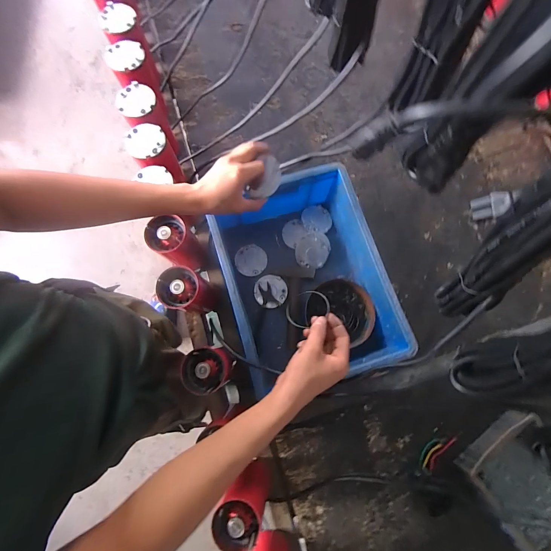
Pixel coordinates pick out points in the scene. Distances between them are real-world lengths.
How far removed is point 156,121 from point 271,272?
390 millimetres

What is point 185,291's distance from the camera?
1.803 feet

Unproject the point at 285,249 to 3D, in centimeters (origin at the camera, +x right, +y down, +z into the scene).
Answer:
(2.5, -6.2, 72.2)

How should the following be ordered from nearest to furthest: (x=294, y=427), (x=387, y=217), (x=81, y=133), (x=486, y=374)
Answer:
(x=486, y=374) < (x=294, y=427) < (x=387, y=217) < (x=81, y=133)

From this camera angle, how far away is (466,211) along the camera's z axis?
0.78 m

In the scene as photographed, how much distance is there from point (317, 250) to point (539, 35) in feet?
1.84

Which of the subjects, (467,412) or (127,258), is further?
(127,258)

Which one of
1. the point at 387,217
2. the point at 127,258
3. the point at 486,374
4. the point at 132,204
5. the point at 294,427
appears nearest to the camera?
the point at 486,374

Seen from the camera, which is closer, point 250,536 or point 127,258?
point 250,536

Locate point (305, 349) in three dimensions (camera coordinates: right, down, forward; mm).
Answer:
(40, 101, 411)

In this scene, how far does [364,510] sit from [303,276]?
1.616 ft

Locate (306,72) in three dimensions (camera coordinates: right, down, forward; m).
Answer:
(0.088, -0.573, 0.850)

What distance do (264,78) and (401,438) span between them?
38.15 inches

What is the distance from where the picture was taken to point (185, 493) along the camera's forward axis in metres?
0.35

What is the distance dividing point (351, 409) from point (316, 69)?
2.938 feet

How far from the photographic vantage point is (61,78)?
1864 mm

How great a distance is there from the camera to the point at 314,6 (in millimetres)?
459

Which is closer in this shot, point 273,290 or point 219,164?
point 219,164

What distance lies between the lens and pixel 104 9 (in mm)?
655

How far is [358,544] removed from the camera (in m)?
0.60

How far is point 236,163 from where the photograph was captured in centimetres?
47.1

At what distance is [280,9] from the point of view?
87.2cm

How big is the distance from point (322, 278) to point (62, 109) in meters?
2.02
